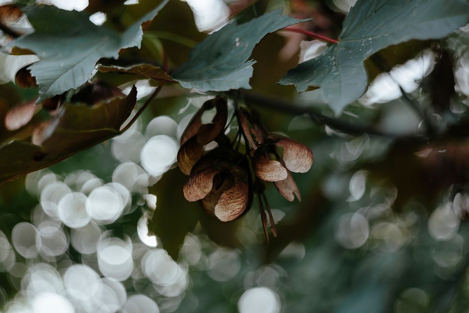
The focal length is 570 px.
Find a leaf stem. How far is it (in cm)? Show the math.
Pixel: (311, 34)
Endpoints: (285, 27), (338, 42)
Apparent size = √((338 - 285)² + (42 - 27)²) = 55 px
Physical size ≈ 2.9 cm
Distance = focal length × physical size / apparent size = 570 × 2.9 / 55 = 30.1 cm
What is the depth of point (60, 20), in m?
0.284
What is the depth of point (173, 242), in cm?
38.4
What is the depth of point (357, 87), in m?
0.235
